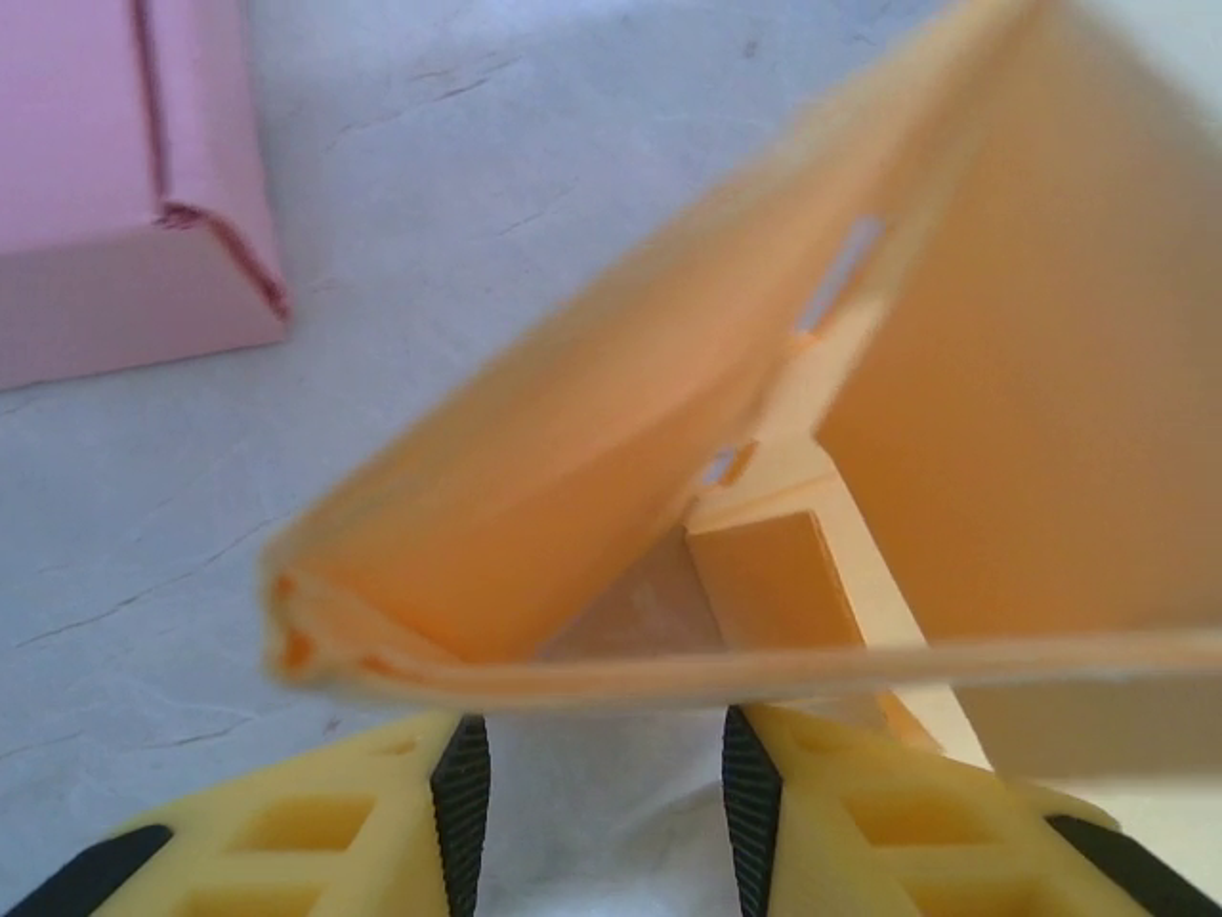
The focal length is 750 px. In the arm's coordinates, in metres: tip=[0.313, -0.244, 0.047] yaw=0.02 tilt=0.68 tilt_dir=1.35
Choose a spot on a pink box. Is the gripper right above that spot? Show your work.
Pink box: pixel (138, 239)
Going straight down, the gripper lands at: (572, 716)
Error right in the image ~ -0.054 m
Error up in the image ~ 0.057 m
Image right, in the arm's axes = (cos(yaw), sin(yaw)) = (cos(0.02), sin(0.02)) = (1.000, 0.020)
Image up, in the arm's axes = (-sin(yaw), cos(yaw)) = (-0.020, 1.000)
Move = error right * image right + error up * image up = -0.054 * (1.000, 0.020) + 0.057 * (-0.020, 1.000) = (-0.055, 0.056) m
Target = tip + move = (0.313, -0.244) + (-0.055, 0.056) = (0.258, -0.188) m
Length of the move = sqrt((-0.055)**2 + 0.056**2) = 0.078 m
Lined up (within 0.02 m)? 0.078 >= 0.02, so no
